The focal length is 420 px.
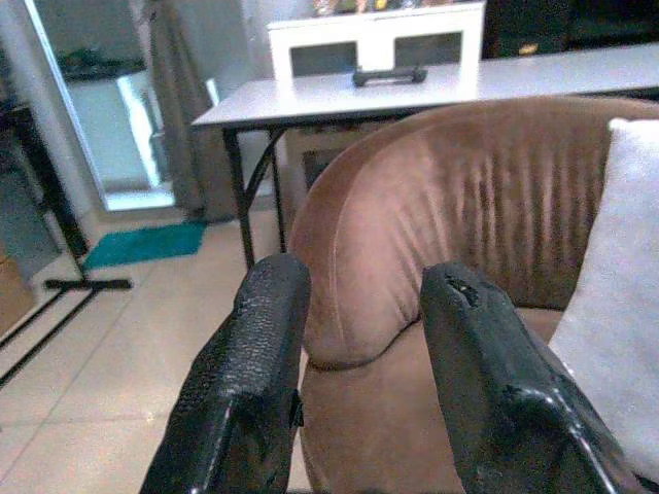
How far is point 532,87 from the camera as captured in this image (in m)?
0.925

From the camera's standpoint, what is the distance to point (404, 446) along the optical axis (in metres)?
0.556

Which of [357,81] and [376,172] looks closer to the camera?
[376,172]

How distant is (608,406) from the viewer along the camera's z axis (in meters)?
0.473

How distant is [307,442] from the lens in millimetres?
623

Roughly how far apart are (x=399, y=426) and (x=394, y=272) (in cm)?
24.4

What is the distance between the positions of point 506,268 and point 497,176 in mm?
165

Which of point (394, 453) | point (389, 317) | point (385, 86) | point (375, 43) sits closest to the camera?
point (394, 453)

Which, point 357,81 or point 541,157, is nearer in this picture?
point 541,157

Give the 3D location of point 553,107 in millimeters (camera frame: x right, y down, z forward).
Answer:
(390, -251, 761)

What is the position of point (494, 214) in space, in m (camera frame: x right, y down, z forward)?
(0.280, -0.057, 0.750)

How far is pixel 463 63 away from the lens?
4.479 feet

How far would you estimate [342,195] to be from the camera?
677 mm

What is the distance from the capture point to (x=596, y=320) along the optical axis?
490 mm

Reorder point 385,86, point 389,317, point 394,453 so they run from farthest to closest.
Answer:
1. point 385,86
2. point 389,317
3. point 394,453

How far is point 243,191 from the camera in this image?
1007 mm

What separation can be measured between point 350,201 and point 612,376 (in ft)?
1.344

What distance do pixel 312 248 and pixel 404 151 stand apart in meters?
0.253

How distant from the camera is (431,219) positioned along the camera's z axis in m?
0.744

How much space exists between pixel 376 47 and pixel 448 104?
0.653 m

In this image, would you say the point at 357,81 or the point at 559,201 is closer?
the point at 559,201

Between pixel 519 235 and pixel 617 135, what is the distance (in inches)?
9.50

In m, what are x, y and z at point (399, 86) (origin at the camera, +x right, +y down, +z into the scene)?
(0.156, -0.401, 1.059)
